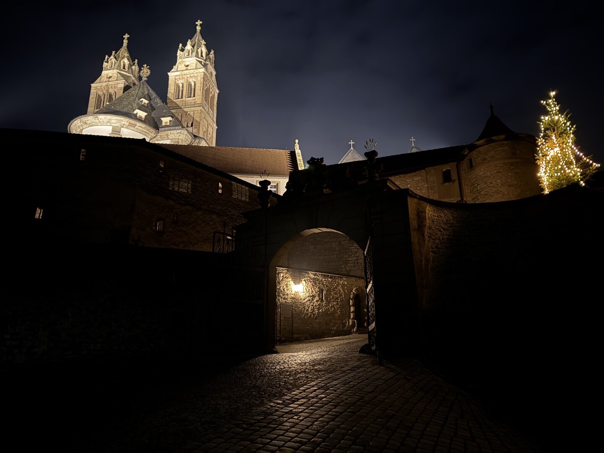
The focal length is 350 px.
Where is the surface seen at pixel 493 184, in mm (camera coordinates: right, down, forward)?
(12606, -2781, 22844)

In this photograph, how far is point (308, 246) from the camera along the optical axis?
85.7 ft

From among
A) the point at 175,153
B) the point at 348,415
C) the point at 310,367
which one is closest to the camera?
the point at 348,415

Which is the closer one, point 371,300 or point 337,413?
point 337,413

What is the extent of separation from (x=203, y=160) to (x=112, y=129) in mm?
22222

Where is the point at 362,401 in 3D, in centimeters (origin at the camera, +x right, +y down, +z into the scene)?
(92, 265, 525)

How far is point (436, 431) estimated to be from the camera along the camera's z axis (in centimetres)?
447

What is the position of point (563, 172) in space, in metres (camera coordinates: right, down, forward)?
(15.98, -3.32, 21.16)

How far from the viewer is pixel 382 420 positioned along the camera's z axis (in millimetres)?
4613

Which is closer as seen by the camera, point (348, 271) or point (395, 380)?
point (395, 380)

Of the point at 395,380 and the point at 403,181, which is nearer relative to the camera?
the point at 395,380

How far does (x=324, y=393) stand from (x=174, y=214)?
725 inches

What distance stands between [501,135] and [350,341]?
18.0 meters

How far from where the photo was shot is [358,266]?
78.0 feet

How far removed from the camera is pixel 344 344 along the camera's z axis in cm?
1225

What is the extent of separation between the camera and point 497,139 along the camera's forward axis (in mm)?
23156

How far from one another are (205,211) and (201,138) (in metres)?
41.8

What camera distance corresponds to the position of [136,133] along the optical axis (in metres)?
48.4

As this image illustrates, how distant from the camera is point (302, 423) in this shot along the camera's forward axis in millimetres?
4488

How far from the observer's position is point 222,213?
2425 cm

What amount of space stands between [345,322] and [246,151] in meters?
22.0

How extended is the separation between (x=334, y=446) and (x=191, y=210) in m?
20.5

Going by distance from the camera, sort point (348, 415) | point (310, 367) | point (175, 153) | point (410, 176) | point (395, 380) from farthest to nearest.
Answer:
point (410, 176)
point (175, 153)
point (310, 367)
point (395, 380)
point (348, 415)
